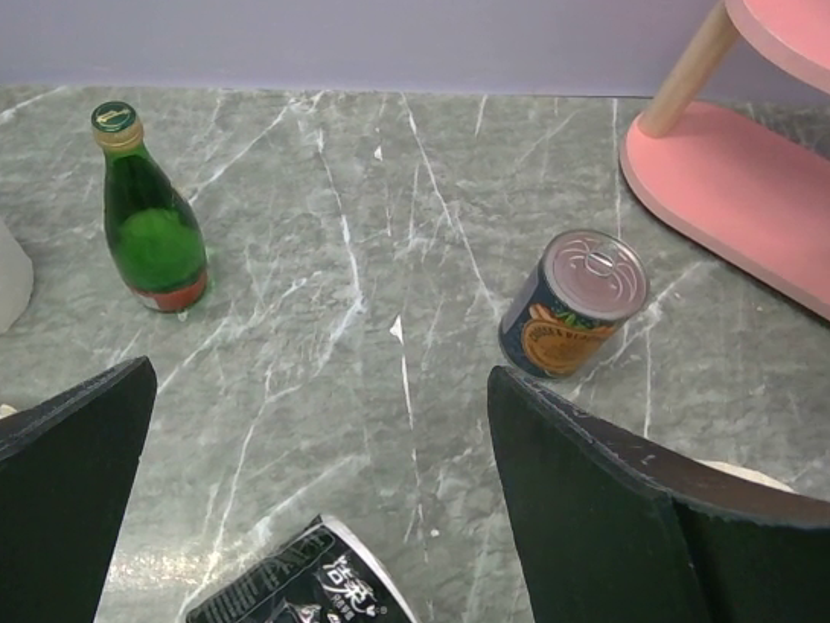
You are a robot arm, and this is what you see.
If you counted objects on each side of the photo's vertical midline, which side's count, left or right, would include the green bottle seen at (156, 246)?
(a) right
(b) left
(b) left
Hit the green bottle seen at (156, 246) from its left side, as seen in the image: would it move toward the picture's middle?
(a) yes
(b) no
(a) yes
